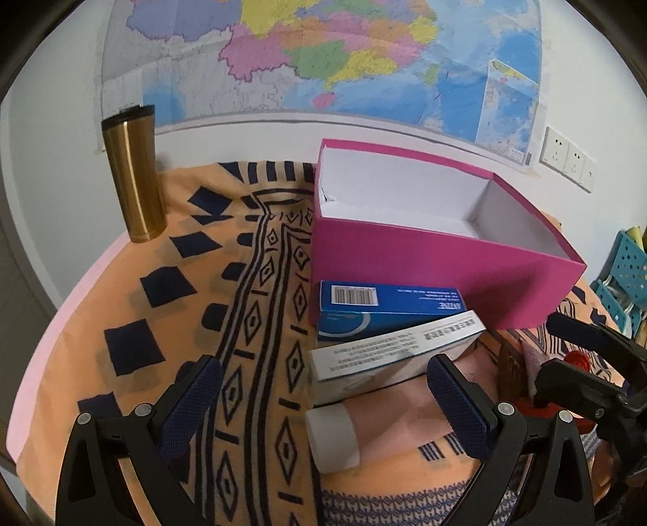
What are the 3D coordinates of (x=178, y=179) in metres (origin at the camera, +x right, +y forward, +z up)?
(-0.259, 0.358, 0.186)

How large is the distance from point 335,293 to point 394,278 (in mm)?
44

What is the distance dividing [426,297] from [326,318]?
0.073 metres

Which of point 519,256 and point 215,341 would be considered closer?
point 519,256

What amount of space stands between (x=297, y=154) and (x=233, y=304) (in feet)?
0.950

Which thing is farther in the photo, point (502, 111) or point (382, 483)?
point (502, 111)

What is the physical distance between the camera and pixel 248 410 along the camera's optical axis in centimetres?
15.3

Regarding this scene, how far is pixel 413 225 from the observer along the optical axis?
14.04 inches

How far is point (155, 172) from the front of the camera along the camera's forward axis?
0.274 meters

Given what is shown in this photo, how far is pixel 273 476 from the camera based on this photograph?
0.120 metres

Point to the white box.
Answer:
(394, 350)

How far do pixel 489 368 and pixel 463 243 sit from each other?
113 millimetres

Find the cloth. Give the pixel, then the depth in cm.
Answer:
(182, 324), 20.0 cm

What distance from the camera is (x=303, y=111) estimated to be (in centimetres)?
33.1

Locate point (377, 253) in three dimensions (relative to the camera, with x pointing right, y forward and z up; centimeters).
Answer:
(3.4, 15.7, 2.0)

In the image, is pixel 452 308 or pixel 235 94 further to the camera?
pixel 235 94

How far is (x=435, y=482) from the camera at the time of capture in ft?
0.385

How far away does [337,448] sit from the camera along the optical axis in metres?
0.116

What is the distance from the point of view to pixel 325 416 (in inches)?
5.11
